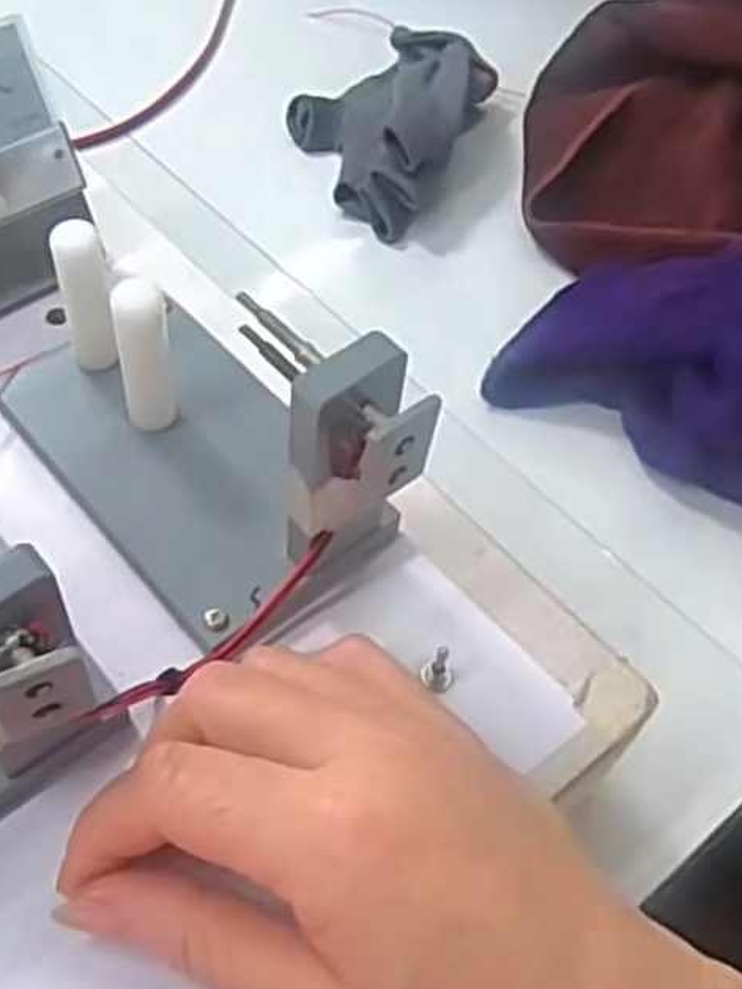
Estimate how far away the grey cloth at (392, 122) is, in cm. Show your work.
Endpoints: (465, 37), (335, 204)
Actual size: about 10.2 cm
Apparent size = sqrt((465 - 335)^2 + (204 - 37)^2) = 212 px
Focal length: about 1010 px
Depth = focal length * actual size / apparent size = 1010 * 10.2 / 212 = 48.6 cm
